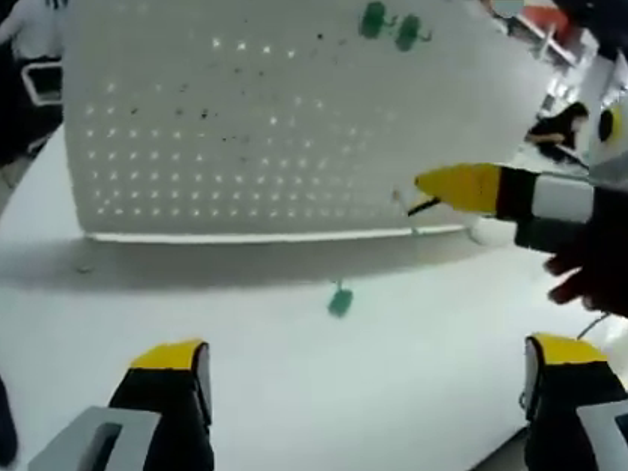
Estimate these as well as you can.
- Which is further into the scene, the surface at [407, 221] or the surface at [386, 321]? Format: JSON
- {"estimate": "surface at [407, 221]"}
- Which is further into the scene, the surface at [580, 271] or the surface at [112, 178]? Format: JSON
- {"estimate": "surface at [112, 178]"}
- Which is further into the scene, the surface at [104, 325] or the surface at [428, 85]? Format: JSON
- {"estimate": "surface at [428, 85]"}
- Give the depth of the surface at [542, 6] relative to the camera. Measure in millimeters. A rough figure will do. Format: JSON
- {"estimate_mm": 2516}
